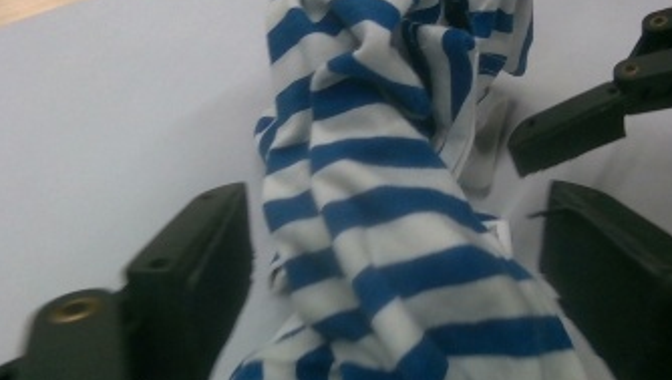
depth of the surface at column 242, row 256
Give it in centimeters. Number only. 9.3
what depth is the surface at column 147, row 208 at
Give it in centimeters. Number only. 18.7
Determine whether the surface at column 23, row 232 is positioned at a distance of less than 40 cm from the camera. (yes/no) Yes.
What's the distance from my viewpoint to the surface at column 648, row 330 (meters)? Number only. 0.060
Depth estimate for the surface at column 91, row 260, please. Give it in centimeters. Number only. 17.2
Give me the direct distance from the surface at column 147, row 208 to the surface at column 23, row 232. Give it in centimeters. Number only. 4.8
